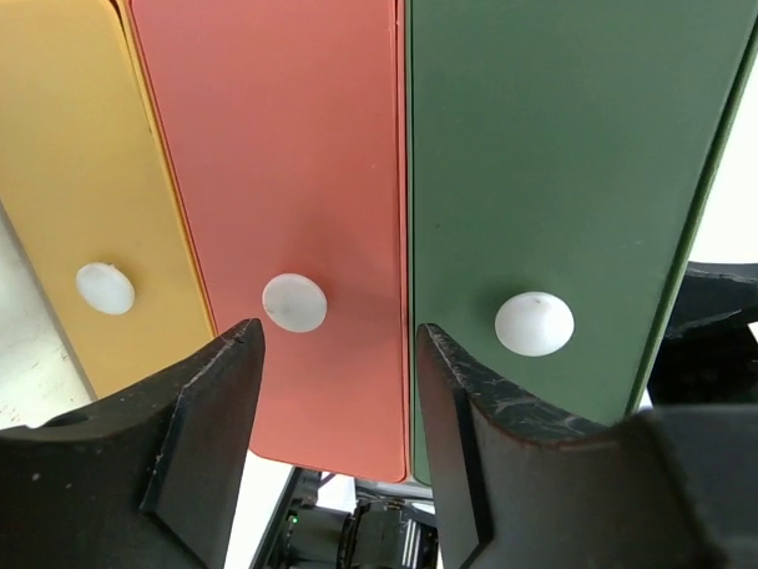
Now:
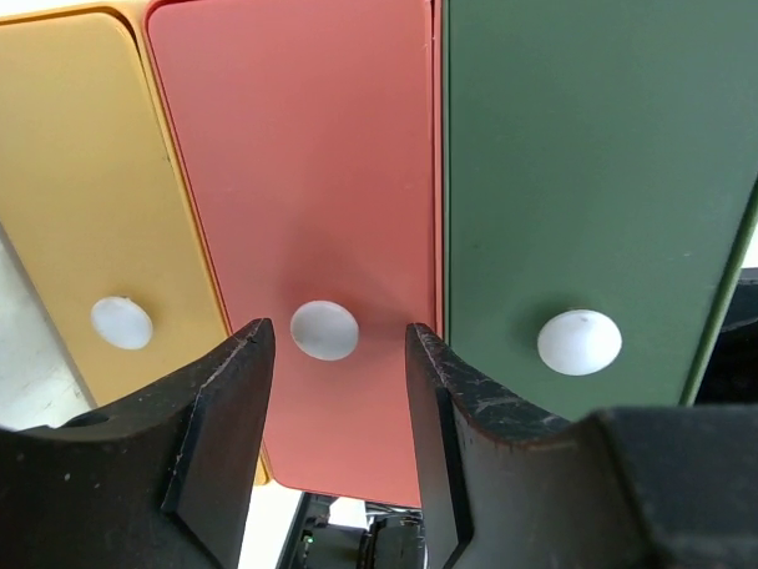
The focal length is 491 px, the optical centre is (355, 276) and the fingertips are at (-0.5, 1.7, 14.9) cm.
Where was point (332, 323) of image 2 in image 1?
[301, 295]
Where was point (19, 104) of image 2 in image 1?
[11, 73]
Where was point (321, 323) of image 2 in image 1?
[291, 296]
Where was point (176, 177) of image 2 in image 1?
[157, 149]
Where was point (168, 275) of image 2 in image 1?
[150, 244]
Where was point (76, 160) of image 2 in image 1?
[64, 129]
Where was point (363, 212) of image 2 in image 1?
[330, 189]
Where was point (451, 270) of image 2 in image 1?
[415, 248]
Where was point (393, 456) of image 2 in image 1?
[367, 428]
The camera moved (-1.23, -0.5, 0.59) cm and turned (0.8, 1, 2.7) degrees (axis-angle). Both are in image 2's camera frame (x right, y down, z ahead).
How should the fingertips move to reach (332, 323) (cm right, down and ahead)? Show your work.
In image 1: (301, 295)
Lens distortion: small
Corrected for the turn = (301, 295) rotated by (-0.8, -1, -2.7) degrees = (293, 305)
Shift in x = 293 - 332 = -39 px
Pixels from centre = 293 - 355 = -62 px
Depth = (focal length * move right - pixels from centre * move ahead) / shift = (491 * (-1.23) - (-62) * 0.59) / (-39) = (-603.93 - (-36.58)) / (-39) = -567.35 / (-39) = 14.5 cm
Right of the camera = (x - centre x) * depth / focal length = (332 - 355) * 14.5 / 491 = -0.7 cm
Down from the camera = (y - centre y) * depth / focal length = (323 - 276) * 14.5 / 491 = 1.4 cm
Offset = (right, down, depth) - fingertips = (-0.7, 1.4, 14.5) - (-0.5, 1.7, 14.9) = (-0.2, -0.3, -0.4) cm
Between the fingers? yes
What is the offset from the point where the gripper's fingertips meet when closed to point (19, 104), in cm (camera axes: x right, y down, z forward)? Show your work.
In image 1: (11, 73)
Lens distortion: small
Corrected for the turn = (11, 73) rotated by (-0.8, -1, -2.7) degrees = (-9, 95)
Shift in x = -9 - 19 = -28 px
Pixels from centre = -9 - 355 = -364 px
Depth = (focal length * move right - pixels from centre * move ahead) / shift = (491 * (-1.23) - (-364) * 0.59) / (-28) = (-603.93 - (-214.76)) / (-28) = -389.17 / (-28) = 13.9 cm
Right of the camera: about -9.7 cm
Down from the camera: about -5.0 cm
Offset = (right, down, depth) - fingertips = (-9.7, -5.0, 13.9) - (-0.5, 1.7, 14.9) = (-9.2, -6.7, -1.0) cm
Between the fingers? no
